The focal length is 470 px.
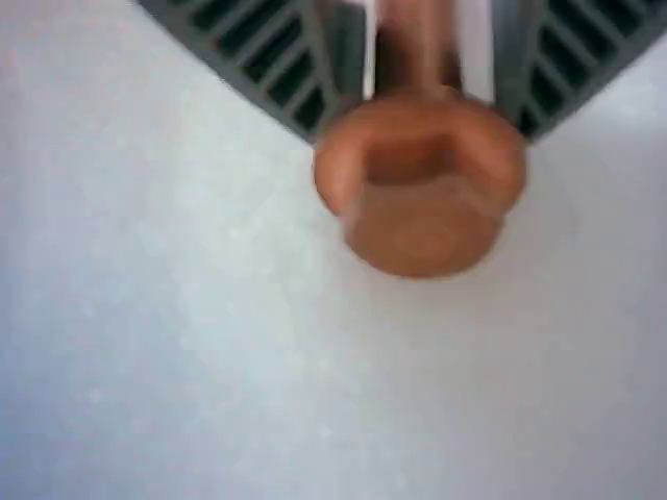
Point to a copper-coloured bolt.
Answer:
(421, 188)

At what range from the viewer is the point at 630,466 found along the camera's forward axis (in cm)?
18.4

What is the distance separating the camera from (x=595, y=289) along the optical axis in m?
0.142

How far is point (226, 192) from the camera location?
0.131m

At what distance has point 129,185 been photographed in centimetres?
13.1

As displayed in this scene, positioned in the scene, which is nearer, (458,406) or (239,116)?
(239,116)

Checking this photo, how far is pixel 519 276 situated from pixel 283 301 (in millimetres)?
72

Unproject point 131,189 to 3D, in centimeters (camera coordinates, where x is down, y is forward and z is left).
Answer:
(-1.7, 13.2, 5.6)

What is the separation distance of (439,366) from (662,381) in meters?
0.077

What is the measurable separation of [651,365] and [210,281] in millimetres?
148

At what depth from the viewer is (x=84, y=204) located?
0.134 meters

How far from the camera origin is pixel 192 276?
0.474 ft

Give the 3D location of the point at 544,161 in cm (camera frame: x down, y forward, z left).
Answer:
(-2.3, 12.4, -5.5)

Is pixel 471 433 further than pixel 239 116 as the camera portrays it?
Yes

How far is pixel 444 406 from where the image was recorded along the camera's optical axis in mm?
170

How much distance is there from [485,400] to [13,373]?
0.168 metres

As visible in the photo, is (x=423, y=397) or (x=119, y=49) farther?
(x=423, y=397)

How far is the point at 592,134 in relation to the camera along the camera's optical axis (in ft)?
0.391
